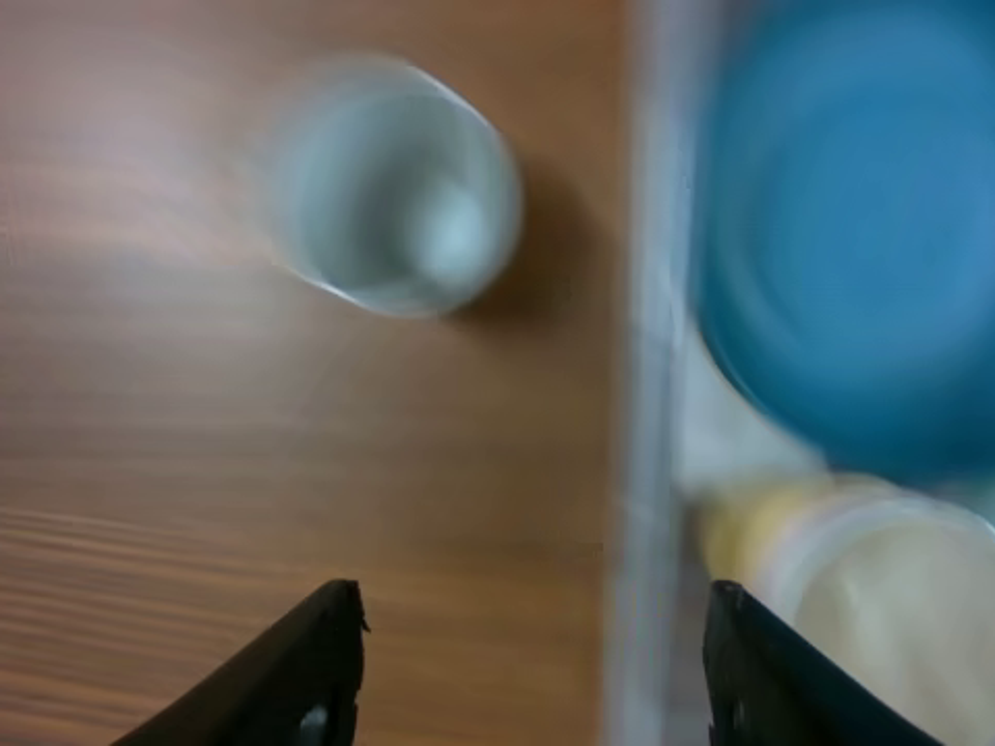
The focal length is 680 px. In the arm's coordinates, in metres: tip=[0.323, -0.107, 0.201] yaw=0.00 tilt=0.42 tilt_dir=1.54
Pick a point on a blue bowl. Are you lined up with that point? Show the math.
Blue bowl: at (944, 297)
Going straight down, the gripper lands at: (529, 430)
Gap right in the picture ≈ 0.179 m
Gap up in the picture ≈ 0.061 m
Picture right, in the arm's axes = (cos(yaw), sin(yaw)) = (cos(0.00), sin(0.00)) = (1.000, 0.000)
Picture up, in the arm's axes = (-sin(yaw), cos(yaw)) = (0.000, 1.000)
Move = gap right × picture right + gap up × picture up = 0.179 × (1.000, 0.000) + 0.061 × (0.000, 1.000) = (0.179, 0.061) m
Target = tip + move = (0.323, -0.107) + (0.179, 0.061) = (0.502, -0.046) m
Distance to move = √(0.179² + 0.061²) = 0.189 m
Lined up (within 0.02 m)? 0.189 ≥ 0.02, so no
